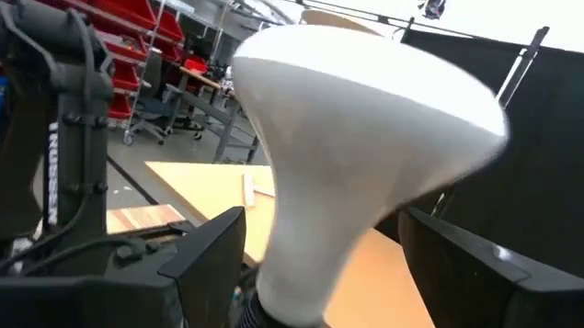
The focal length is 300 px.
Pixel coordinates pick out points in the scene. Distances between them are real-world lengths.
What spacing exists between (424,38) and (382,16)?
2.767 meters

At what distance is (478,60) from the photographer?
3.741 feet

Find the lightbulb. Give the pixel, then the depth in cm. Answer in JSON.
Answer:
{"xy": [367, 137], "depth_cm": 7.2}

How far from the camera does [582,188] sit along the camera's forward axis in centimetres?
91.9

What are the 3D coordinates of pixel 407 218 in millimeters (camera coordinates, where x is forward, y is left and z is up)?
(98, -39, -18)

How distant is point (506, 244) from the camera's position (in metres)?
1.029

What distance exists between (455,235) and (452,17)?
423.3 cm

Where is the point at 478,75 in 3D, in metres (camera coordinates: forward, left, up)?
(1.130, -0.725, 0.343)

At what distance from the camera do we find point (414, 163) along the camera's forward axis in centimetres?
7.7

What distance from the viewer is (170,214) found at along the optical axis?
0.780 metres

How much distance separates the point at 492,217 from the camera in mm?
1054

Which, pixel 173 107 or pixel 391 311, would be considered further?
pixel 173 107

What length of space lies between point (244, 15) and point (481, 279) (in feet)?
18.975

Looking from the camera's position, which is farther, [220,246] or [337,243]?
[337,243]

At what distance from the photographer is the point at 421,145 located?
7.3cm

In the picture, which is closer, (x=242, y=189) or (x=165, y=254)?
(x=165, y=254)

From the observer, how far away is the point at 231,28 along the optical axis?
16.827ft

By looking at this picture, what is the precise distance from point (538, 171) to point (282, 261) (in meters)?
1.222
